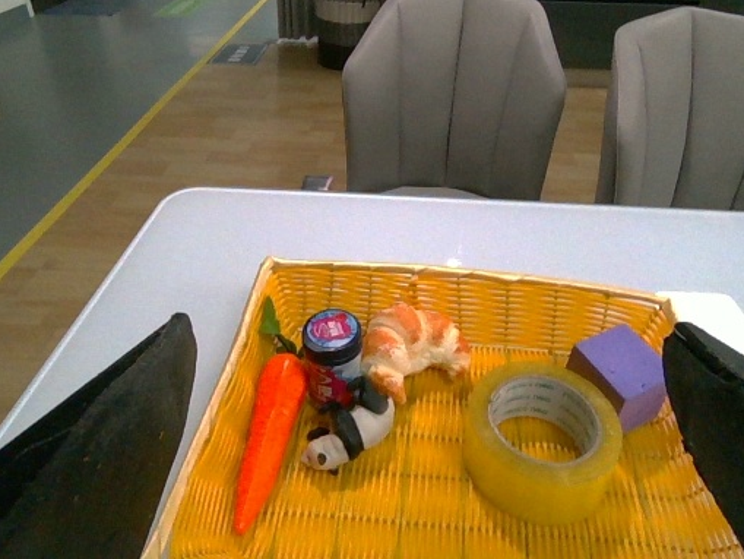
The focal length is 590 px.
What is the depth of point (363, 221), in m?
0.775
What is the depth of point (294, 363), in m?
0.472
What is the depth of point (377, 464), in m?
0.445
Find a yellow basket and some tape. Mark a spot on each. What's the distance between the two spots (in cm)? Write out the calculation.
Yellow basket: pixel (405, 501), depth ≈ 41.9 cm
Tape: pixel (541, 492), depth ≈ 38.7 cm
Offset in the image plane ≈ 9.1 cm
Depth offset = 41.9 - 38.7 = 3.2 cm
Total distance = √(offset in the image plane² + depth offset²) = √(9.1² + 3.2²) = 9.6 cm
